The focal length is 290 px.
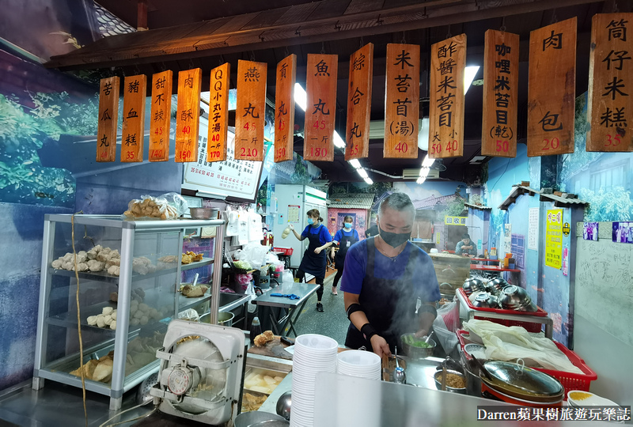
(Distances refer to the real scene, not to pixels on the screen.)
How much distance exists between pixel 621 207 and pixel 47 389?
19.1 feet

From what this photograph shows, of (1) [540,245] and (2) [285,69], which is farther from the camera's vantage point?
(1) [540,245]

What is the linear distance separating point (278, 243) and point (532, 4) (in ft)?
30.4

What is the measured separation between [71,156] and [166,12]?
189cm

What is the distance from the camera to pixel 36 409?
210 centimetres

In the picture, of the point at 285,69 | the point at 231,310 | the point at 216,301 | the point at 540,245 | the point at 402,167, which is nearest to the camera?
the point at 285,69

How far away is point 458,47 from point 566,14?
0.73 m

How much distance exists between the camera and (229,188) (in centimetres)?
506

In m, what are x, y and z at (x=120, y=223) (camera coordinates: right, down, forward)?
(-1.43, 0.07, 2.12)

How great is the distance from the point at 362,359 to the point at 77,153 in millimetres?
3140

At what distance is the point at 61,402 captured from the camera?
7.15 ft

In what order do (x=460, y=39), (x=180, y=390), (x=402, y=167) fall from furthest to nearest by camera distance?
(x=402, y=167) > (x=460, y=39) > (x=180, y=390)

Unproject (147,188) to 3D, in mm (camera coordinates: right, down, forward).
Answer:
(-2111, -311, 3639)

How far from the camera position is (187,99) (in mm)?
2480

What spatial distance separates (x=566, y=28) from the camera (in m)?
1.67

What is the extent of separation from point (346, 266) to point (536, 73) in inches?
76.9

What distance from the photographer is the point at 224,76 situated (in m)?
2.38

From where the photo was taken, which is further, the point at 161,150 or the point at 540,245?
the point at 540,245

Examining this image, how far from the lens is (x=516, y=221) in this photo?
6.80 meters

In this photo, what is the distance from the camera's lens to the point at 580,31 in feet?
6.33

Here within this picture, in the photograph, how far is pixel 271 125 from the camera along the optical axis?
6.61 meters

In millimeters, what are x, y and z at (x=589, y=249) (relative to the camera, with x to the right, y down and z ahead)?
(3539, 467, 3781)
